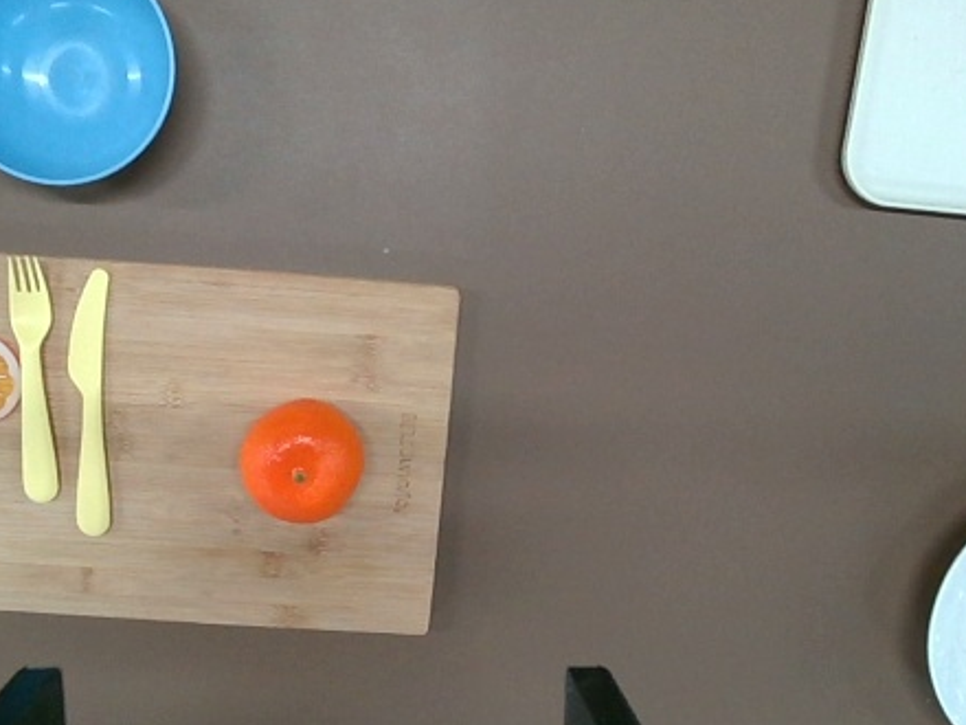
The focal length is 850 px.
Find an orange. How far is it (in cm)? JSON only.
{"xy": [304, 453], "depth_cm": 50.0}
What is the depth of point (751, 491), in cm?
58.8
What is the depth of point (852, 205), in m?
0.560
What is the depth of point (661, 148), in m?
0.550
